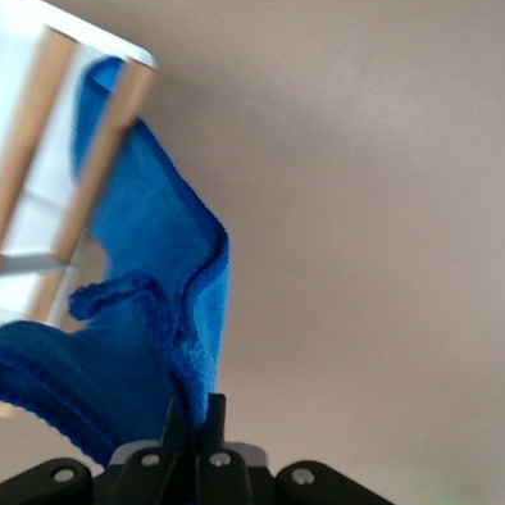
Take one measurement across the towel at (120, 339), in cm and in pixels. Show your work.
True size ≈ 8.7 cm
Edge pixels: (56, 427), (212, 214)
Apparent size = sqrt((212 - 56)^2 + (427 - 214)^2) = 264 px
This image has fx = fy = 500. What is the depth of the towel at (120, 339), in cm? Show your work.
Depth = focal length * true size / apparent size = 500 * 8.7 / 264 = 16.5 cm
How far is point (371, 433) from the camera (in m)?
0.652
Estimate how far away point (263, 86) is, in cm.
38.3
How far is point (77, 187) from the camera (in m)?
0.272
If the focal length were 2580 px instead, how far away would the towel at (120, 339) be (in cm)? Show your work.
Depth = focal length * true size / apparent size = 2580 * 8.7 / 264 = 85.0 cm
